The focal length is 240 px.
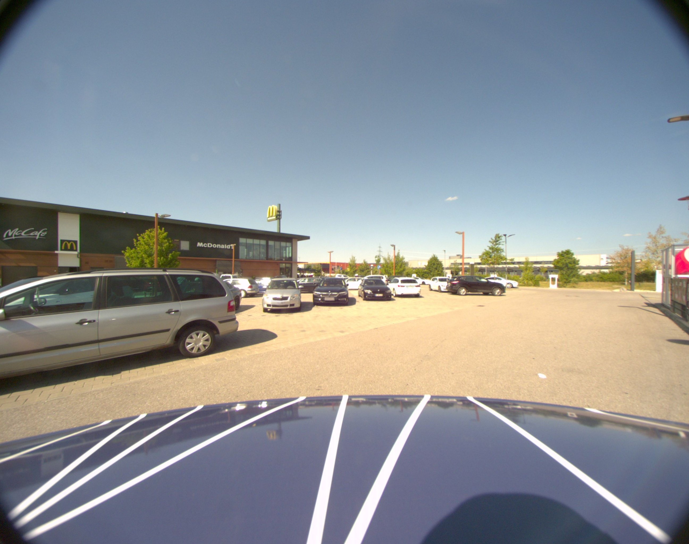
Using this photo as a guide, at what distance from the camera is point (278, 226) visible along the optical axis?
6346 centimetres

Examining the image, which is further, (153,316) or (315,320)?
(315,320)

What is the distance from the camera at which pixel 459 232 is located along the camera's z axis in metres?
24.0

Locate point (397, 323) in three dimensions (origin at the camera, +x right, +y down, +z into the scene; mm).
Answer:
(1878, 1765, 8779)

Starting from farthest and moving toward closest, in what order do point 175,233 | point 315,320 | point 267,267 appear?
point 267,267, point 175,233, point 315,320

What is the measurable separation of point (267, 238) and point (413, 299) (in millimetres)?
35068

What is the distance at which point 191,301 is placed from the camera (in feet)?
15.6

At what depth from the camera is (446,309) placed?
12061mm

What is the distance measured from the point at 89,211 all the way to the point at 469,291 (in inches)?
1645

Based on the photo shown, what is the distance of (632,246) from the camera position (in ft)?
125

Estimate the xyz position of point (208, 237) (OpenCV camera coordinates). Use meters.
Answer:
(-21.75, -5.83, 38.35)

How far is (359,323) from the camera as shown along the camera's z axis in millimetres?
8806

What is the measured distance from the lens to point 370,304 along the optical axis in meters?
14.1

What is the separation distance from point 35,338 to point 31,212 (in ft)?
128

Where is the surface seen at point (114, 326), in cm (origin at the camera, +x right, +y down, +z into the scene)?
(-377, 85, 394)

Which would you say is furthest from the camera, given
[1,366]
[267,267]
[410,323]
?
[267,267]

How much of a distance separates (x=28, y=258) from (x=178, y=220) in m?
14.8

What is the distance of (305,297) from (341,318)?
936cm

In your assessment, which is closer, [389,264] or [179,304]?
[179,304]

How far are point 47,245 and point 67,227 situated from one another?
275cm

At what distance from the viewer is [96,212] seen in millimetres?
28796

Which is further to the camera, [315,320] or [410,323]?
[315,320]

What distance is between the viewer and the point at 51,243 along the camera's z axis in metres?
27.7
